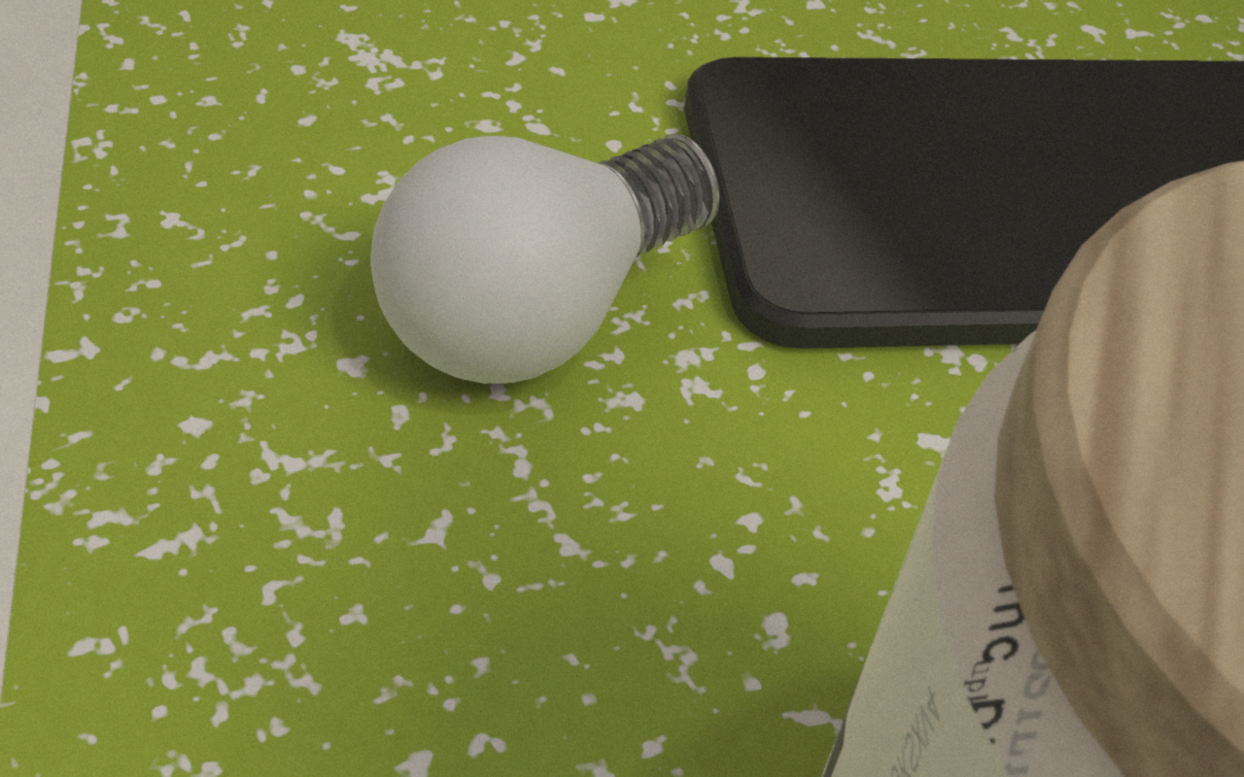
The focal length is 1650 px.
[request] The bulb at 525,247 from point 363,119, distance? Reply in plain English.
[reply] Looks like 8.3 cm.
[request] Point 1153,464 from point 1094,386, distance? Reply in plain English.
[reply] Looks like 0.8 cm.
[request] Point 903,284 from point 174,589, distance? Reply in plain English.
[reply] Looks like 13.0 cm.
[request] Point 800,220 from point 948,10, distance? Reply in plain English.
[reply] Looks like 9.2 cm.
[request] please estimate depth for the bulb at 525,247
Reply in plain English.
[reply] That's 24.1 cm.
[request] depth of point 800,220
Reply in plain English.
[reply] Looks like 29.1 cm.
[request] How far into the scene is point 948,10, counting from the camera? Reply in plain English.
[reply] I'd estimate 35.6 cm.
